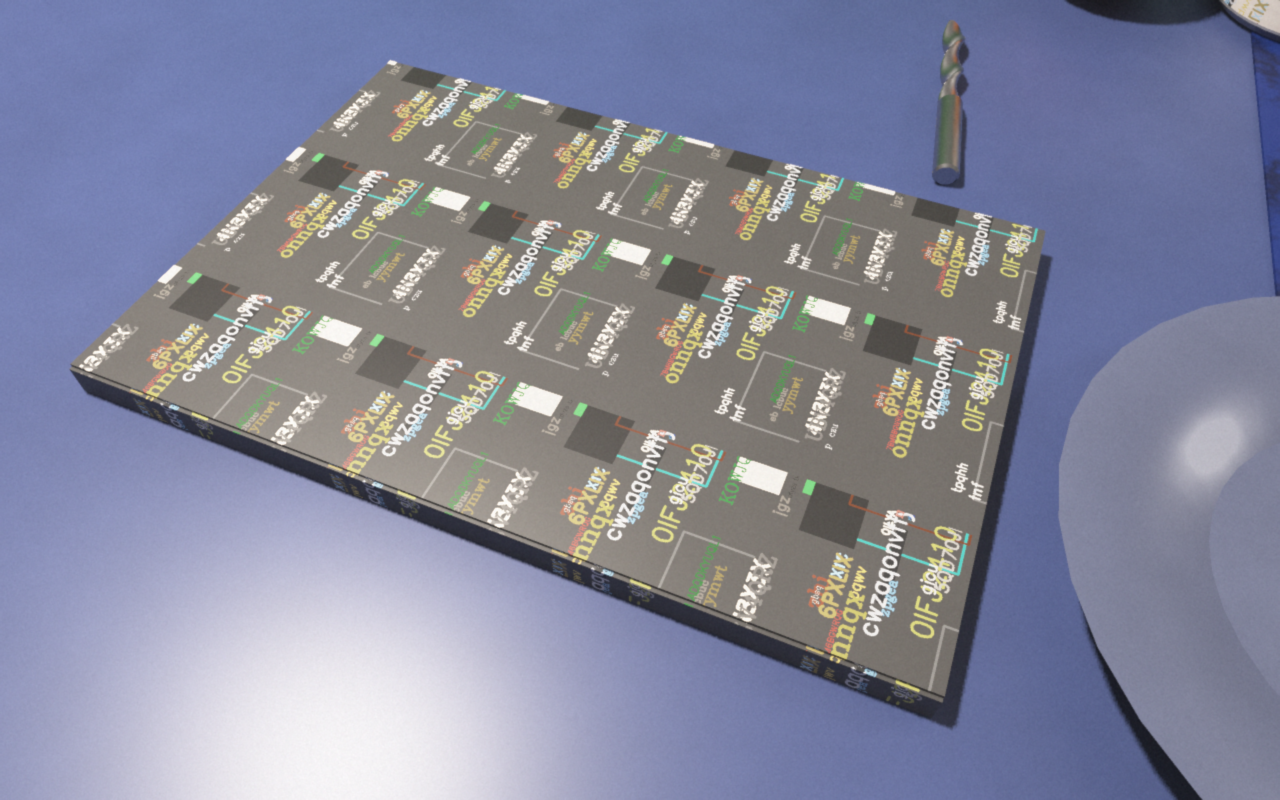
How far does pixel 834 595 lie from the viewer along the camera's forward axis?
0.210 metres

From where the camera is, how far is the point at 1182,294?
0.285m

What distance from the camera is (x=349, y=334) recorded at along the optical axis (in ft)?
0.844

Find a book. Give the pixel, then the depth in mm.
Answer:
(614, 363), 252 mm

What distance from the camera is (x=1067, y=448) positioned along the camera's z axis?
0.227m

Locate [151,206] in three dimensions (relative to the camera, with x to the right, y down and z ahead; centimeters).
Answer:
(-15.8, -6.3, 30.4)

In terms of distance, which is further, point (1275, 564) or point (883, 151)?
point (883, 151)

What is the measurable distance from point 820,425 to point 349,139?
184mm

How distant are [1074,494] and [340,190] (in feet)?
0.744

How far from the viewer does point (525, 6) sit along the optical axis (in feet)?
1.262

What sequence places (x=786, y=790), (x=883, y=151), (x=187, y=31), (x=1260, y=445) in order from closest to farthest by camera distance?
(x=786, y=790), (x=1260, y=445), (x=883, y=151), (x=187, y=31)

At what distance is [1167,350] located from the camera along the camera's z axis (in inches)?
9.81

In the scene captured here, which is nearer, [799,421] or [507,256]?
[799,421]

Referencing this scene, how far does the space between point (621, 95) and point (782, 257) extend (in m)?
0.109

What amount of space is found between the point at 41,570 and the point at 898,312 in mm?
228

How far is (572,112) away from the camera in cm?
32.3

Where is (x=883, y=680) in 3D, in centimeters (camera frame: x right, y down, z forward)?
(5.1, 5.9, 19.9)

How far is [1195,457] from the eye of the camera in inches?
9.28
